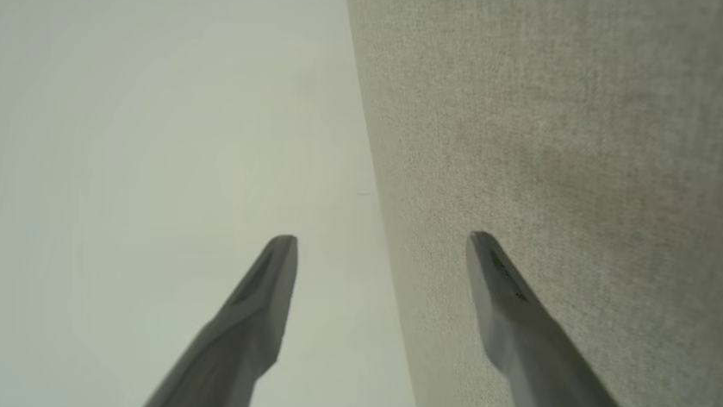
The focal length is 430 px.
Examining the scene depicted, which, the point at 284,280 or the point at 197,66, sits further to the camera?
the point at 197,66

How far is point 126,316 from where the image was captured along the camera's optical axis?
0.635 m

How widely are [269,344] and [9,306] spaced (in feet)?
2.284

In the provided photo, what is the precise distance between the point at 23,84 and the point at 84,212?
6.47 inches

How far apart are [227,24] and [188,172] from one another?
0.191 metres

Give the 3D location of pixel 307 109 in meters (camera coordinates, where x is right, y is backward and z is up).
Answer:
(-0.069, -0.551, 0.121)

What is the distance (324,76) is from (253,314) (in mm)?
487

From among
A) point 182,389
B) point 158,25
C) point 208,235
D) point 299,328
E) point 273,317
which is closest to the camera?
point 182,389

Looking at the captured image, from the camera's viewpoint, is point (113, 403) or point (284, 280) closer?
point (284, 280)

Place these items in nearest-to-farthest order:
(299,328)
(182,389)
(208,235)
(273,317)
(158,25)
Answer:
(182,389) → (273,317) → (158,25) → (208,235) → (299,328)

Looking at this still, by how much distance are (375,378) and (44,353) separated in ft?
1.694

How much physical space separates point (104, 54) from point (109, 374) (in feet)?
1.570

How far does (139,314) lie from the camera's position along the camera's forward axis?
636 mm

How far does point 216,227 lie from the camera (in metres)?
0.599

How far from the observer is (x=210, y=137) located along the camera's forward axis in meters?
0.547

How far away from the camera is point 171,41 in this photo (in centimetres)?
49.4

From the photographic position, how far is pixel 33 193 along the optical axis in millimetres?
542

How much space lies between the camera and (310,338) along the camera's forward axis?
709 millimetres

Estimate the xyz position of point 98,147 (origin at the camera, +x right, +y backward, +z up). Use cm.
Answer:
(-31.6, -53.1, 6.7)

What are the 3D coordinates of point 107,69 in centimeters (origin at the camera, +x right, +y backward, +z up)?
(-28.8, -49.6, 15.2)

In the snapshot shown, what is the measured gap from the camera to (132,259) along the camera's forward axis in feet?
1.963

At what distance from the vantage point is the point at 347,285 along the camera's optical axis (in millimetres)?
676

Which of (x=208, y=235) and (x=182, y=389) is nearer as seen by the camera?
(x=182, y=389)
